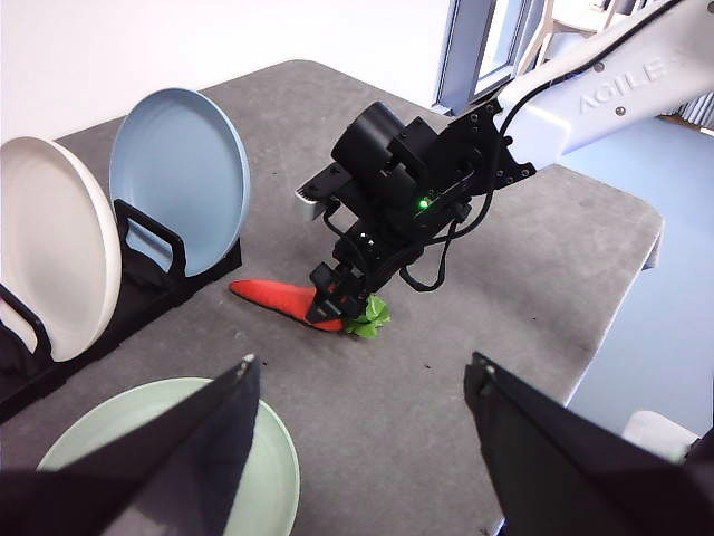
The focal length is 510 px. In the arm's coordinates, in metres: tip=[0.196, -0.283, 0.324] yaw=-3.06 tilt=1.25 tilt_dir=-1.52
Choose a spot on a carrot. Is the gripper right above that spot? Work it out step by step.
Carrot: at (275, 299)
Where the gripper would land: below the image
Error right in the image: about -0.073 m
Error up in the image: about 0.312 m
Image right, in the arm's axes = (cos(yaw), sin(yaw)) = (cos(-3.06), sin(-3.06)) = (-0.997, -0.082)
Image up, in the arm's axes = (-sin(yaw), cos(yaw)) = (0.082, -0.997)
Move = error right * image right + error up * image up = -0.073 * (-0.997, -0.082) + 0.312 * (0.082, -0.997) = (0.098, -0.305) m
Goal = tip + move = (0.196, -0.283) + (0.098, -0.305) = (0.294, -0.588) m
Distance to move = sqrt(0.098^2 + (-0.305)^2) = 0.320 m
Lined up (within 0.02 m)? 0.320 >= 0.02, so no
